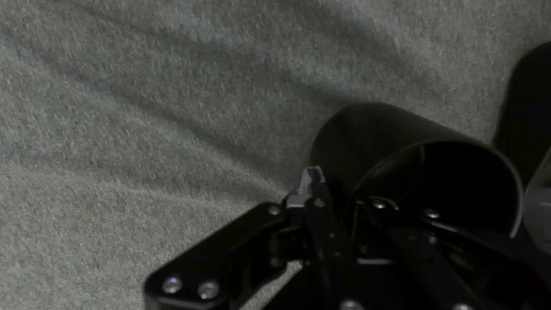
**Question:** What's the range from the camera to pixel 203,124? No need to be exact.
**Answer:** 23cm

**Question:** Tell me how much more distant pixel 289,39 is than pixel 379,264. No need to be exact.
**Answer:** 12cm

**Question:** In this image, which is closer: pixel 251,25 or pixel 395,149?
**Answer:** pixel 395,149

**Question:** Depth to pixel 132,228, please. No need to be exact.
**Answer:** 26cm

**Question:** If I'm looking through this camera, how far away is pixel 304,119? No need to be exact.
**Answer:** 24cm

